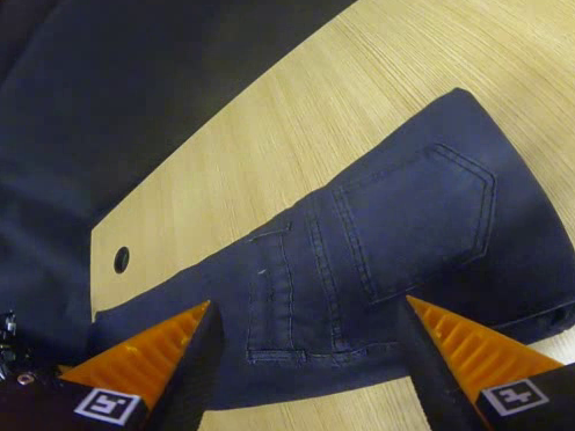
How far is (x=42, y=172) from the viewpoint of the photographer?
1.799ft

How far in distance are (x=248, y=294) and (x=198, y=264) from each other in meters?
0.11

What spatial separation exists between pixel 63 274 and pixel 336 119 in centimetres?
70.6

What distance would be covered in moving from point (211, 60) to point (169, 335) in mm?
446

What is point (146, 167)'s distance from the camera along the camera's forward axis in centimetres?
64.2

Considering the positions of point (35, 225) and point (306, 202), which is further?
point (35, 225)

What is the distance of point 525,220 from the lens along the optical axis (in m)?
0.22

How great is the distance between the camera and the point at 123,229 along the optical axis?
65.9cm

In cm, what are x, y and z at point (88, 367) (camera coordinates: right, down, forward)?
(-6.3, 5.9, 9.8)

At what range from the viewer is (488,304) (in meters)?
0.22

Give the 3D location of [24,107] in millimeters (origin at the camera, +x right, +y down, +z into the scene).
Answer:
(-376, -153, 409)

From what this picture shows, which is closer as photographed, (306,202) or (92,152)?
(306,202)

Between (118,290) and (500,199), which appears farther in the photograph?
(118,290)

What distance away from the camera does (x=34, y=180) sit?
1.824ft

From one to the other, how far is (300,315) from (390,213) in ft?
0.42

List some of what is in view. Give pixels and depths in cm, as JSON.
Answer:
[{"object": "jeans", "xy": [410, 236], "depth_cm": 27.9}]

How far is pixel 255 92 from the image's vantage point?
521 mm

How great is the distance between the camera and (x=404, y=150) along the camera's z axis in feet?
1.00
